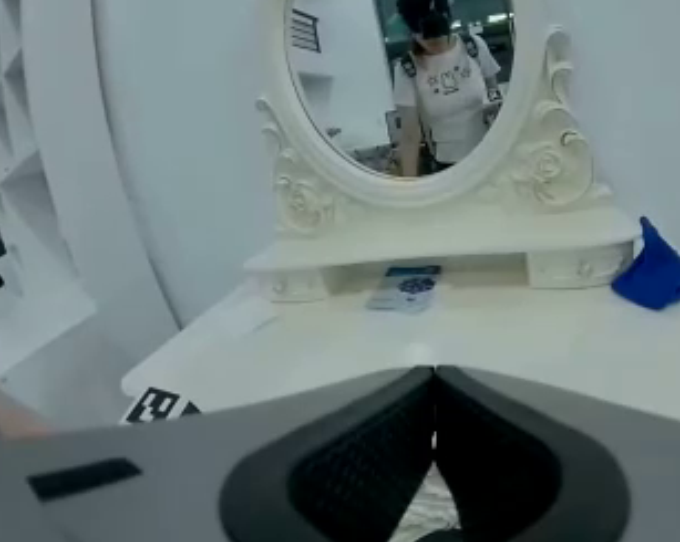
Query: Which one is more in the foreground, the point at (246, 21) or the point at (645, 80)?
Result: The point at (645, 80).
Query: distance camera the point at (561, 359)
Roughly is fine. Spell it out.
Result: Thirty-six centimetres.
Query: Is the point at (184, 138) further back in the scene than the card at (410, 284)?
Result: Yes.
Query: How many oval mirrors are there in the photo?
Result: There is one oval mirror.
Query: Quick one: the point at (160, 319) or the point at (528, 222), which is farther out from the camera?
Result: The point at (160, 319).
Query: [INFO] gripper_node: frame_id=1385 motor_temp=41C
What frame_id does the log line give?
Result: The log line gives a frame_id of 1385.
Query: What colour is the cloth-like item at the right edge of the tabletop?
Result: It is blue.
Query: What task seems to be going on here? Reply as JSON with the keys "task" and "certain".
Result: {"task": "using a gripper at a white dressing table, perhaps to tidy or pick up items on it", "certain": false}
